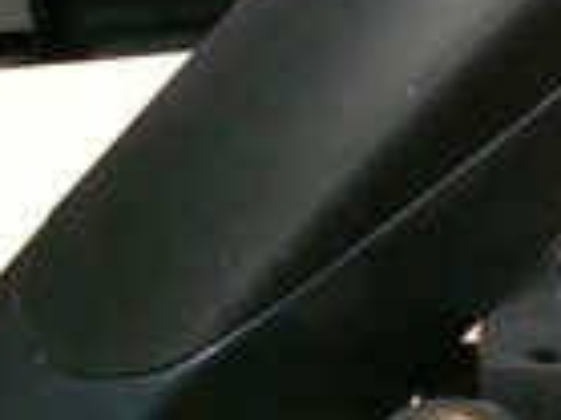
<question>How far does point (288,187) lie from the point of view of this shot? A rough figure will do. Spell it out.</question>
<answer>eight centimetres</answer>
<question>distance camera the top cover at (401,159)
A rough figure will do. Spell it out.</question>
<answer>eight centimetres</answer>
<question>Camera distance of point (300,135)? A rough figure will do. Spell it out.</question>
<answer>eight centimetres</answer>
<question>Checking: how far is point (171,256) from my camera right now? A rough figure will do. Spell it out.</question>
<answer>nine centimetres</answer>
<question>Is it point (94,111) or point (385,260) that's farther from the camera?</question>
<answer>point (94,111)</answer>
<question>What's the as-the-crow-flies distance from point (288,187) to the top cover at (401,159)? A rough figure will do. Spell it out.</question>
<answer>one centimetre</answer>
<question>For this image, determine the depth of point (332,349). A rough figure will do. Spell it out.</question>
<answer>eight centimetres</answer>
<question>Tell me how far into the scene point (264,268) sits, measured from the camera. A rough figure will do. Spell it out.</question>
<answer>eight centimetres</answer>
